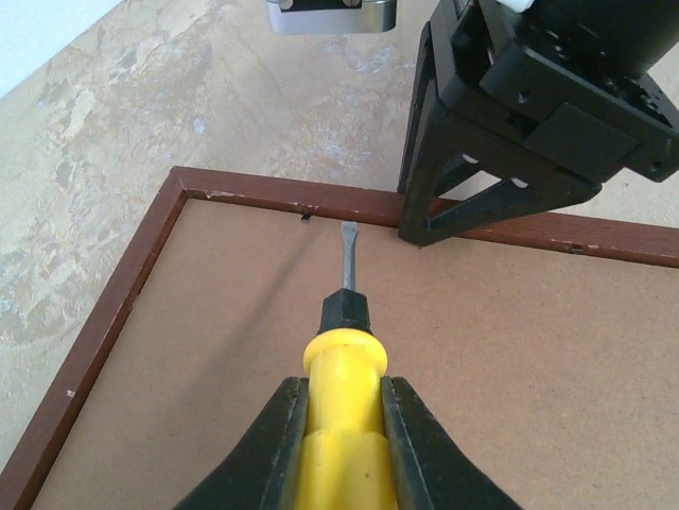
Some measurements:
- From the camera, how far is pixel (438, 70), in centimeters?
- Around 13.2 centimeters.
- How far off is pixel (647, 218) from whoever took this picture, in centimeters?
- 19.3 centimeters or so.
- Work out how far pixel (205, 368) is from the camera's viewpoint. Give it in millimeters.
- It's roughly 189 millimeters from the lens.
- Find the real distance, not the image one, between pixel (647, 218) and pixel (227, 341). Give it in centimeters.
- approx 20.5 centimeters
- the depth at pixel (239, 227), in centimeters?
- Around 22.3 centimeters.
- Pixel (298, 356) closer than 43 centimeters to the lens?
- yep
